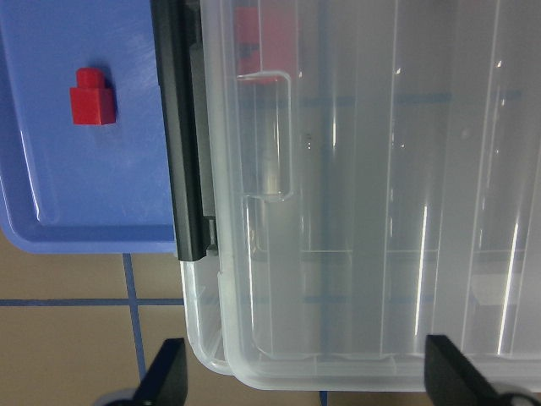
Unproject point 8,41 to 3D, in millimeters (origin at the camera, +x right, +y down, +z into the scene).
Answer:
(-287, -173, 420)

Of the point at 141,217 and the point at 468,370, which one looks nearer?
the point at 468,370

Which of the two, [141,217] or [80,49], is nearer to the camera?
[80,49]

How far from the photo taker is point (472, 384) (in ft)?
0.38

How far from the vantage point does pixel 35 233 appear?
0.47m

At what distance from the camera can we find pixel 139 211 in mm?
471

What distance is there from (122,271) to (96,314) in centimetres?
7.8

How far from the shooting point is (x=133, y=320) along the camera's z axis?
0.52 m

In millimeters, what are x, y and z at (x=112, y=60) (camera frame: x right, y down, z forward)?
(-177, -152, 422)

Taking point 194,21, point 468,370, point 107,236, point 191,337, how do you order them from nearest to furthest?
point 468,370, point 194,21, point 191,337, point 107,236

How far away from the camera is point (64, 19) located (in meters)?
0.41

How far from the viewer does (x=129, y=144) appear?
448mm

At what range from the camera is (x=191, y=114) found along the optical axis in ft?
0.82

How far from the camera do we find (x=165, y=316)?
20.26 inches

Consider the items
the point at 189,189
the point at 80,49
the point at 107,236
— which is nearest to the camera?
the point at 189,189

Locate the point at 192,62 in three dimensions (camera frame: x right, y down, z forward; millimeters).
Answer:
(-53, -87, 244)

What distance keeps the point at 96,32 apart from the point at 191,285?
0.977 feet

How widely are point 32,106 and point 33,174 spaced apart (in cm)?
7.9

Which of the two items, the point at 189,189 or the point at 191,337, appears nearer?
the point at 189,189

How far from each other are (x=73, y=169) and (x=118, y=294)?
6.60 inches

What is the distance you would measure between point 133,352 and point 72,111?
323mm

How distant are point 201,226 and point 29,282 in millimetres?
361

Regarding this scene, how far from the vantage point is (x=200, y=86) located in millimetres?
249
